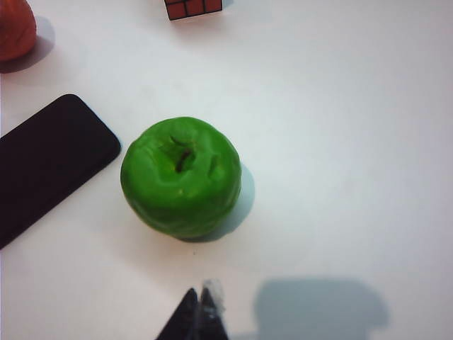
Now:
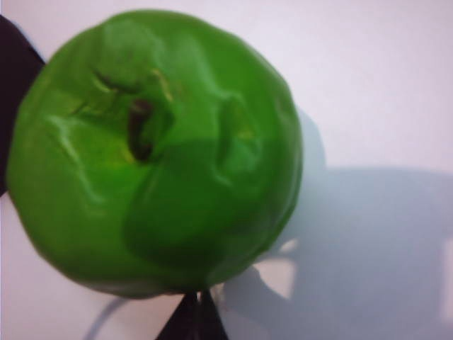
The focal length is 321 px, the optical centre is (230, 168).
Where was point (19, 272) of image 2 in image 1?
[83, 232]
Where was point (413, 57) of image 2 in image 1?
[289, 119]
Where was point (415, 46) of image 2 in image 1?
[290, 115]
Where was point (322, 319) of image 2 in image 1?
[254, 238]
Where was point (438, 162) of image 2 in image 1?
[302, 164]
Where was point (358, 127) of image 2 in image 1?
[266, 150]
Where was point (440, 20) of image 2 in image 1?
[300, 103]
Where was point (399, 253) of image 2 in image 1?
[287, 204]
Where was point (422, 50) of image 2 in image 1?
[293, 116]
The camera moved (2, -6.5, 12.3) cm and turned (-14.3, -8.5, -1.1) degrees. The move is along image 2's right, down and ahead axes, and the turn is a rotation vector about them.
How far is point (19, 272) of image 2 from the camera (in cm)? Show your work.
In image 1: (83, 232)
Lens distortion: small
With the camera's turn undone = (83, 232) rotated by (14.3, 8.5, 1.1) degrees = (139, 147)
Disparity in y = 147 - 272 = -125 px
Pixels from centre = 147 - 168 = -21 px
Depth = (focal length * move down - pixels from centre * move ahead) / disparity = (321 * (-6.5) - (-21) * 12.3) / (-125) = (-2086.5 - (-258.3)) / (-125) = -1828.2 / (-125) = 14.6 cm
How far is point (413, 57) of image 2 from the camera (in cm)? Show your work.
In image 1: (289, 119)
Lens distortion: small
With the camera's turn undone = (289, 119) rotated by (14.3, 8.5, 1.1) degrees = (349, 29)
Disparity in x = 349 - 413 = -64 px
Pixels from centre = 349 - 230 = 119 px
Depth = (focal length * move right - pixels from centre * move ahead) / disparity = (321 * 2 - 119 * 12.3) / (-64) = (642 - 1463.7) / (-64) = -821.7 / (-64) = 12.8 cm
